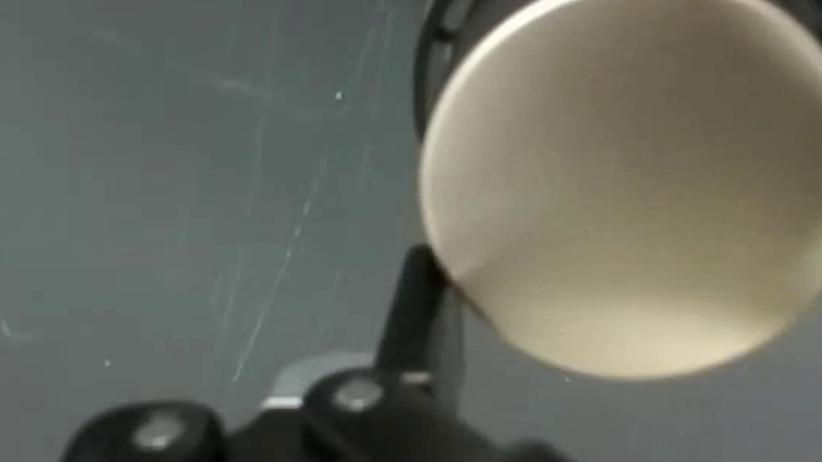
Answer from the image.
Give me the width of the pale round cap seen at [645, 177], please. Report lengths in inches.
2 inches
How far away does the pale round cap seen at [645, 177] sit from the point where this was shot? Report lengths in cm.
14 centimetres
